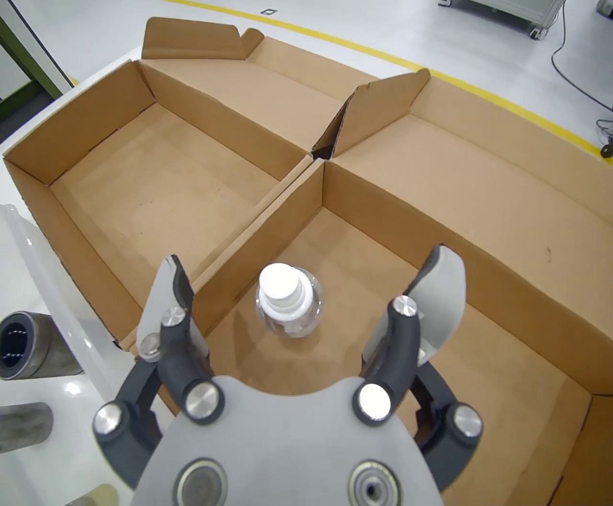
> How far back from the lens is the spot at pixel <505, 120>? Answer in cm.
Around 26.5 centimeters.
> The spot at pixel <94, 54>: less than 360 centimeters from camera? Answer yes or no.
yes
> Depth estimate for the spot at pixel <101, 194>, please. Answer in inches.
11.2 inches.
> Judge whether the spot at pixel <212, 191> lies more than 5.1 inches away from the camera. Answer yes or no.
yes
